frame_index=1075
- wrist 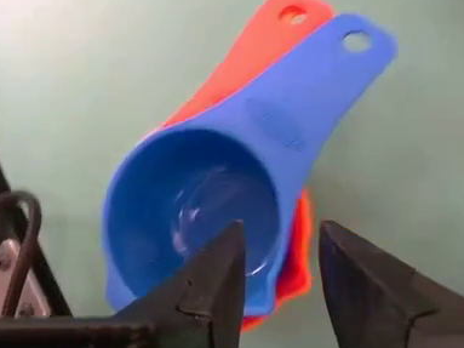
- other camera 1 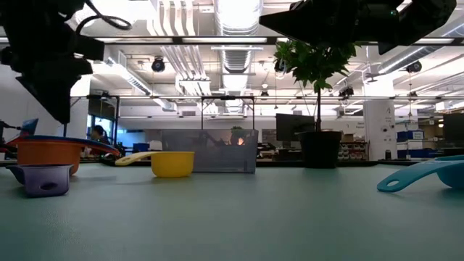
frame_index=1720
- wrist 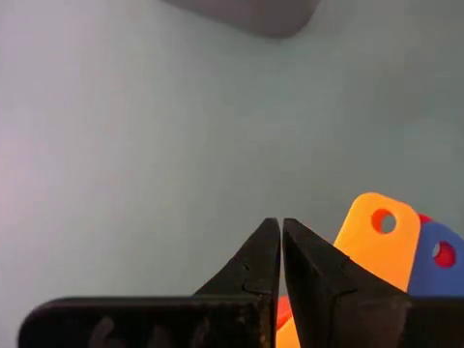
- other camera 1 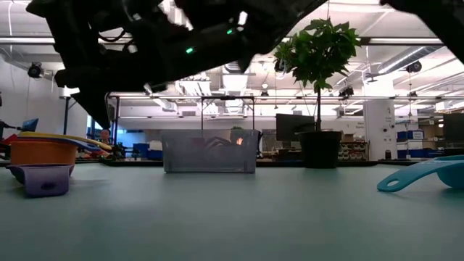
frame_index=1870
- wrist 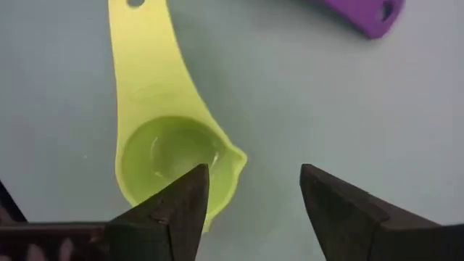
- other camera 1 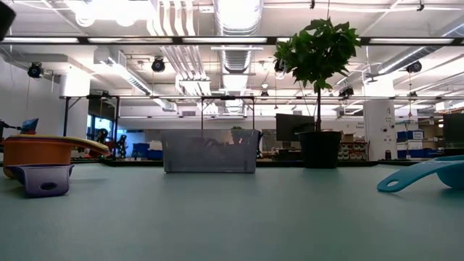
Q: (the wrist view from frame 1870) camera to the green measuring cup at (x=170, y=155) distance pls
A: 16.7 centimetres
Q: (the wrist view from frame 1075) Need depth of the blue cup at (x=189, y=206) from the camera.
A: 16.2 centimetres
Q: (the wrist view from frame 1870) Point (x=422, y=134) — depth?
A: 16.6 centimetres
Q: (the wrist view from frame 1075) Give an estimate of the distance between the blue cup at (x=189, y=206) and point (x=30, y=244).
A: 11.3 centimetres
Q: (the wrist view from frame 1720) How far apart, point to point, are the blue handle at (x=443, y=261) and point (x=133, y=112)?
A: 19.9 centimetres
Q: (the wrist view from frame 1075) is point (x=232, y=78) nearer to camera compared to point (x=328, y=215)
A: Yes
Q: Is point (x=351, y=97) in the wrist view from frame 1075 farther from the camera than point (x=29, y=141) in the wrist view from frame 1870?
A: No
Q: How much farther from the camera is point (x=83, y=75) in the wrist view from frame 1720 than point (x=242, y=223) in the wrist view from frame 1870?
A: 4.9 centimetres
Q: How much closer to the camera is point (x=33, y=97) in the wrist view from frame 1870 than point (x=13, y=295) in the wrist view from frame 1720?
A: 9.6 centimetres
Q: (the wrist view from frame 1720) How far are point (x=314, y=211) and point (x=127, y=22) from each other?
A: 18.2 centimetres
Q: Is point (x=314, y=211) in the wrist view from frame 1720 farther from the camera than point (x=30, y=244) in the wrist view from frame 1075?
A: No
